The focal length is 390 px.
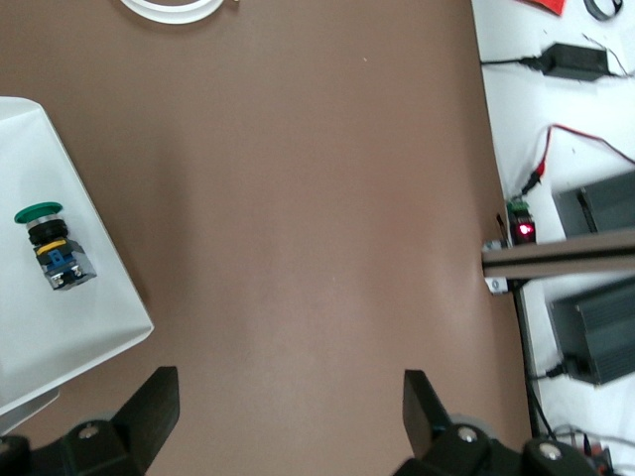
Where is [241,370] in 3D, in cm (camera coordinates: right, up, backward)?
(-9.7, -16.1, -47.2)

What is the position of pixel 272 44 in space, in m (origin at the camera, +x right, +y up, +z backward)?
(-0.067, 0.273, -0.532)

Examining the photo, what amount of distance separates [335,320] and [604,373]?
0.386 m

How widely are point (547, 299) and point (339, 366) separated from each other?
0.343m

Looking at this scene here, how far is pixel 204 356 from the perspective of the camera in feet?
1.522

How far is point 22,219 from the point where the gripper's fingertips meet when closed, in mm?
322

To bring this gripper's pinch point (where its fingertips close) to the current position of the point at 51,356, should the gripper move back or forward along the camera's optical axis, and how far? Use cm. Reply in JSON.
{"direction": "forward", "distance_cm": 19.8}

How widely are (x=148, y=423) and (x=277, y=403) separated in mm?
383

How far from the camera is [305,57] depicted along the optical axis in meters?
0.541

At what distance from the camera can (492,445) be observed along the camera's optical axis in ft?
0.335

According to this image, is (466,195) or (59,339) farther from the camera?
(466,195)

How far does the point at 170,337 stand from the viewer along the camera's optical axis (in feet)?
1.501

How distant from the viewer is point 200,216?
0.482m

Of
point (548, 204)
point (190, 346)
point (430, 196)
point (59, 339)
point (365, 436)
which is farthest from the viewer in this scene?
point (548, 204)

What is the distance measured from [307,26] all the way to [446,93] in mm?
233

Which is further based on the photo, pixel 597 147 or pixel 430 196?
pixel 597 147

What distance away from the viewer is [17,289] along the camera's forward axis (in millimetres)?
368

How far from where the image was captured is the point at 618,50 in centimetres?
67.1

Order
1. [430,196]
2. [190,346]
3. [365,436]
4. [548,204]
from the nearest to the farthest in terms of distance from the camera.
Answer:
[190,346] → [365,436] → [430,196] → [548,204]

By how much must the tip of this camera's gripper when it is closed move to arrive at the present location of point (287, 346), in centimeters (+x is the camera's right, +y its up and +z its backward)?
(-3.1, -7.7, -32.5)

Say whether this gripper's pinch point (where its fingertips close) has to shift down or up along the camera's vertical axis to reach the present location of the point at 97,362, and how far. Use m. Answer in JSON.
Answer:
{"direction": "down", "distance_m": 0.054}

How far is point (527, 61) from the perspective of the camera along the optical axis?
61.8cm

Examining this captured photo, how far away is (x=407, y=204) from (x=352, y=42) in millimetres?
253

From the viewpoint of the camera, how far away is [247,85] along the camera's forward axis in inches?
20.33

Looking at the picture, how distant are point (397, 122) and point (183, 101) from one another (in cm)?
29.9

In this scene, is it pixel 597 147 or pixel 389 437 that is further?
pixel 597 147

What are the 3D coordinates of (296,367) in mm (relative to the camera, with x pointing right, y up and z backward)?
(-30, -163, -488)
